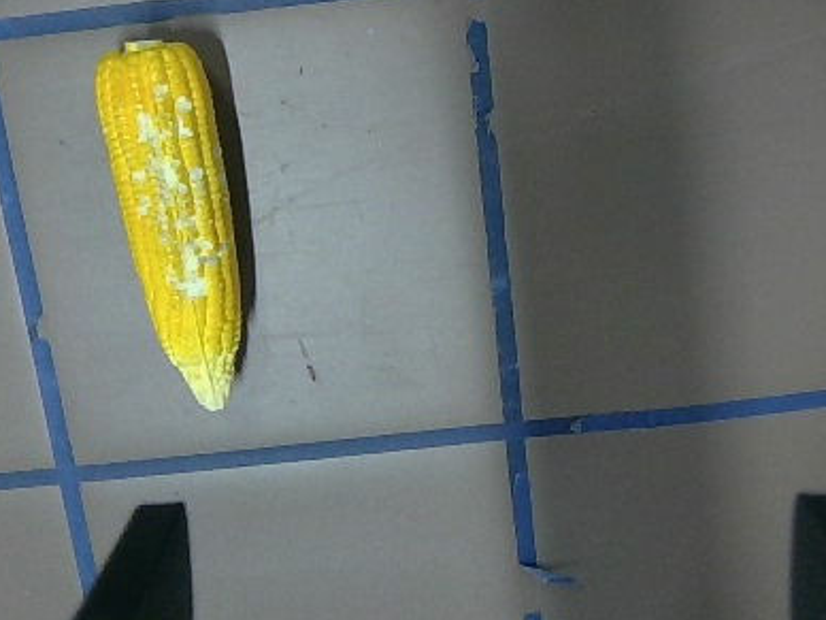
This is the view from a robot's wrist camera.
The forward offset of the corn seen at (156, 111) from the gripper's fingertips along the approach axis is 0.279 m.
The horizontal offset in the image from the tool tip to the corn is 0.124 m to the left.
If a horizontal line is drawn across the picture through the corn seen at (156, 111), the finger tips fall below it.
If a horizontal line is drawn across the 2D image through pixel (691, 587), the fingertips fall above it.
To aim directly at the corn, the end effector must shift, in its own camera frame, up.
